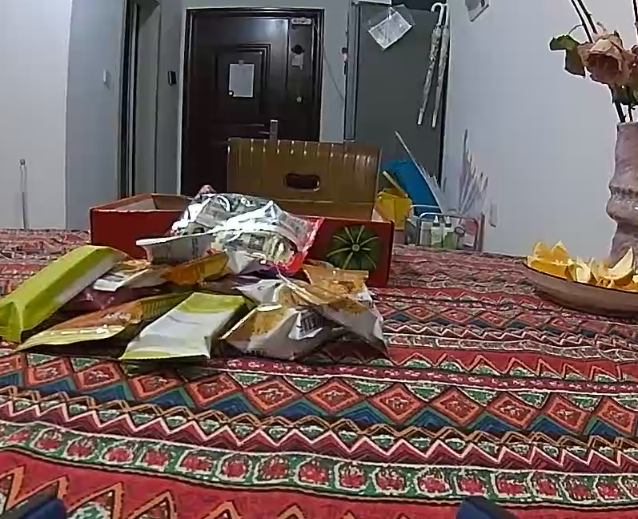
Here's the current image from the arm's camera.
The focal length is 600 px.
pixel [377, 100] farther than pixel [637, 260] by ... 2.391 meters
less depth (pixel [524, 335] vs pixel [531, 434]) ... pixel [531, 434]
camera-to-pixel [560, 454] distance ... 0.269 meters
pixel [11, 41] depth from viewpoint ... 2.661 meters
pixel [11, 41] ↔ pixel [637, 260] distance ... 2.998 meters
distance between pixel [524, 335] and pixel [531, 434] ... 0.185 meters
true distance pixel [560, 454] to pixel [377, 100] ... 3.034 meters
